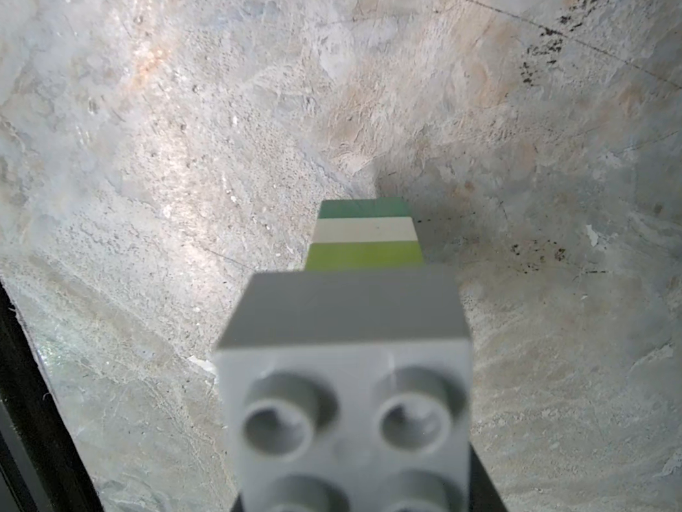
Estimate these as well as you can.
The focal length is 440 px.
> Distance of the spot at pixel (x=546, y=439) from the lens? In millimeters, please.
Around 254 mm.
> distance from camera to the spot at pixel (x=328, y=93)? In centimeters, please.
I'd estimate 18.4 cm.
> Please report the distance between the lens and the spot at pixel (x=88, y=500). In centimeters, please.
About 28.4 cm from the camera.
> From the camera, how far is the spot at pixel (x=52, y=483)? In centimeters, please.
The spot at pixel (x=52, y=483) sits about 27.3 cm away.
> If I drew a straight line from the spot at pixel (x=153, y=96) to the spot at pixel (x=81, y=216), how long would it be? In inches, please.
Around 2.5 in.
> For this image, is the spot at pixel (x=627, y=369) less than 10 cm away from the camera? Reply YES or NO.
NO
